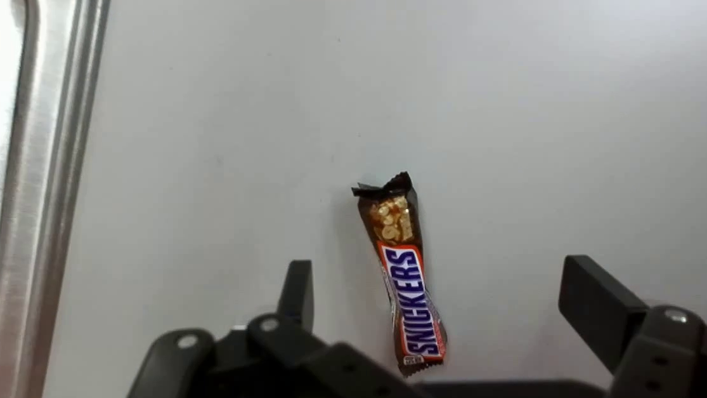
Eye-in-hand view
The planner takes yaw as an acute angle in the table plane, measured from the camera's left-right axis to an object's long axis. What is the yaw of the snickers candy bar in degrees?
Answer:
76°
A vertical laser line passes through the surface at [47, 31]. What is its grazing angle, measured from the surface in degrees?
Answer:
86°
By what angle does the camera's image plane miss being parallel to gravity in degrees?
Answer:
73°
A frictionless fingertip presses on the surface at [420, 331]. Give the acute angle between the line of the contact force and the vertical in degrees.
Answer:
11°
